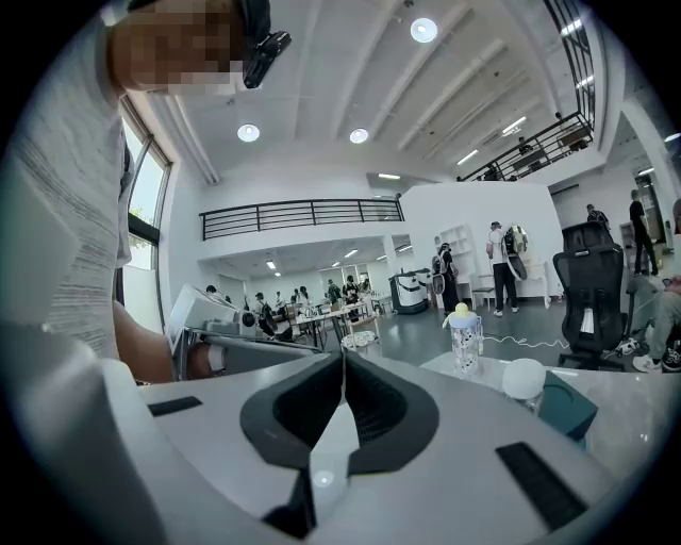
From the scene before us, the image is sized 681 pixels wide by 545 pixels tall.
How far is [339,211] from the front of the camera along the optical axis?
4663 mm

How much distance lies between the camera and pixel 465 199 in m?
3.093

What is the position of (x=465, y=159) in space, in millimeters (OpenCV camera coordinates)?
(5616, -5308, 5393)

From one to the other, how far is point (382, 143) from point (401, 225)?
3.598 m

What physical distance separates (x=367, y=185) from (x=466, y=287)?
4.378m

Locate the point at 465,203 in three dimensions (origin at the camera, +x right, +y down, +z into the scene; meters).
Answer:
(2.901, -1.675, 3.111)

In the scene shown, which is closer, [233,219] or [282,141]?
[233,219]

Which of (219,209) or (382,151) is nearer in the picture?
(219,209)

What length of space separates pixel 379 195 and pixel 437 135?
3601 millimetres

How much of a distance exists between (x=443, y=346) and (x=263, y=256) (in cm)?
518.9

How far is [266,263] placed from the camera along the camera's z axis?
17.632 ft

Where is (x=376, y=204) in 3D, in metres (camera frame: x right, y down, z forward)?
(1.087, -2.326, 5.097)

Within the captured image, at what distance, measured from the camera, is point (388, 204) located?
5306mm

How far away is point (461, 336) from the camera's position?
14.93 inches

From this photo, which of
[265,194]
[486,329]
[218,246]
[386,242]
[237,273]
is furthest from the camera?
[237,273]

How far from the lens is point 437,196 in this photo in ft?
12.446

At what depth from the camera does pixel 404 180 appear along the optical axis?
5.845 meters

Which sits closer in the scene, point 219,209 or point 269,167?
point 219,209

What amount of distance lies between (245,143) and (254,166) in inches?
38.35

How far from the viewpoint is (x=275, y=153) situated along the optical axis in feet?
13.799

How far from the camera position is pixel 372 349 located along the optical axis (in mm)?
2365

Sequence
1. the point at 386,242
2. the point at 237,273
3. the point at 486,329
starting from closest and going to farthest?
1. the point at 486,329
2. the point at 386,242
3. the point at 237,273

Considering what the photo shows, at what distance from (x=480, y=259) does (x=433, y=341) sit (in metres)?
2.333
